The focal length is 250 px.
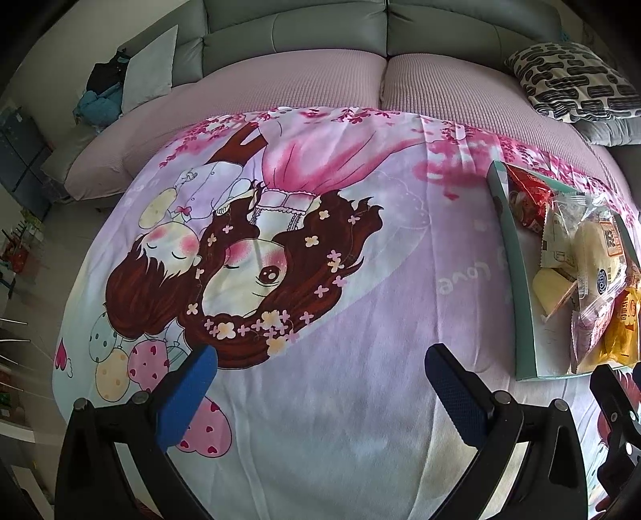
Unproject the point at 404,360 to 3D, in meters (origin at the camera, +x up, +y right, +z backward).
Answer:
(-0.062, 0.062, -0.164)

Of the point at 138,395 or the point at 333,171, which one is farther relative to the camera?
the point at 333,171

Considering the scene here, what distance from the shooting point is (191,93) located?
551 millimetres

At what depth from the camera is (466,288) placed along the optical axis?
0.178 meters

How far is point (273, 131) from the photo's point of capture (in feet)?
1.005

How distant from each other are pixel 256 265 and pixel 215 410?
132 millimetres

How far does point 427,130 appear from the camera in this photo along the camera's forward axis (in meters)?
0.277

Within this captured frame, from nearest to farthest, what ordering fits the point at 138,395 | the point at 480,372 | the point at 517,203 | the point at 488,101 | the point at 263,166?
the point at 138,395 → the point at 480,372 → the point at 517,203 → the point at 263,166 → the point at 488,101

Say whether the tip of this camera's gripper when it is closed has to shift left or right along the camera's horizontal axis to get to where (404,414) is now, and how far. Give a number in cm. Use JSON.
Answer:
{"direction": "right", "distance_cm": 6.0}

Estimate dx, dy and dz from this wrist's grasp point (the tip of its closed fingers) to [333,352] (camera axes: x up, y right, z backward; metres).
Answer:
(-0.022, 0.011, -0.044)

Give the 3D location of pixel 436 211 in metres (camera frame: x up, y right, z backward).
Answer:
(0.063, 0.115, -0.216)

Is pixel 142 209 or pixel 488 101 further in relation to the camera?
pixel 488 101

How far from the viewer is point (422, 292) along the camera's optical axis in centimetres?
18.4

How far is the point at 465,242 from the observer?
7.75 inches

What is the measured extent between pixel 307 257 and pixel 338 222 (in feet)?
0.149

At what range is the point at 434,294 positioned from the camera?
18.2cm

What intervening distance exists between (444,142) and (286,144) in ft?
0.687

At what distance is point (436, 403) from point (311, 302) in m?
0.126

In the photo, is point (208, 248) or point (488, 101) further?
point (488, 101)

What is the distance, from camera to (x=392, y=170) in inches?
9.73

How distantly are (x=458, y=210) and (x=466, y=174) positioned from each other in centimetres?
6.4

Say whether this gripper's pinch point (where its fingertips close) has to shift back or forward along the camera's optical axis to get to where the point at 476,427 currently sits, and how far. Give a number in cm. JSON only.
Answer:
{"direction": "back", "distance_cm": 7.2}

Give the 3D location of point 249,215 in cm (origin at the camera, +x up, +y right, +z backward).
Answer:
(6.2, -7.3, -24.5)

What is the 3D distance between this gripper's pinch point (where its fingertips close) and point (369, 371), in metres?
0.061

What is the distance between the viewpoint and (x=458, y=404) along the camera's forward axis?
0.074 meters

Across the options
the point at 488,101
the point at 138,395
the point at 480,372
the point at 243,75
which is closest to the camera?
the point at 138,395

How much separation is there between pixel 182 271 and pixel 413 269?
0.221 m
